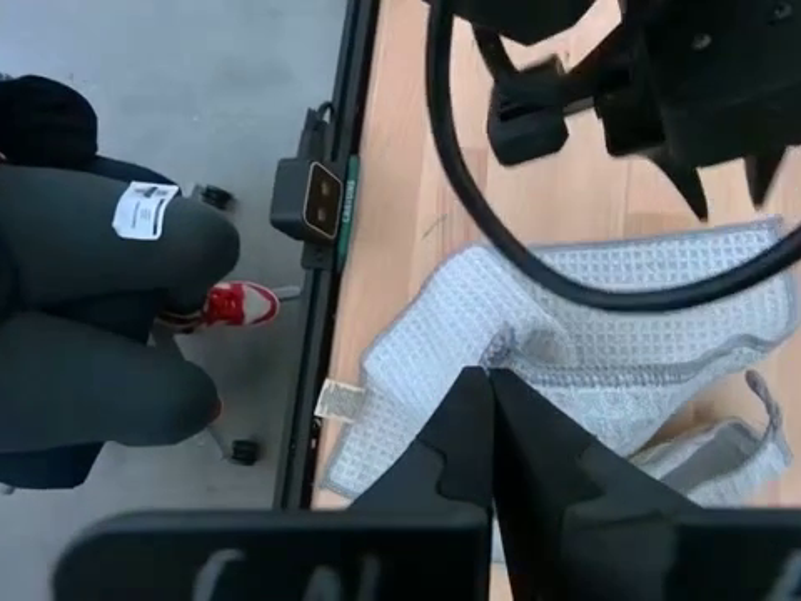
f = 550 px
Q1. Does the white label at <144, 199> surpass 20 cm in width? Answer yes or no.
A1. No

Q2. Guess how far the white label at <144, 199> is from the lens. Use centimetres. Digits only.
A2. 79.0

Q3. If I drew a straight line from the fabric at <716, 341> to the white label at <144, 199>, how long would it be in centimetres? Digits only.
A3. 78.5

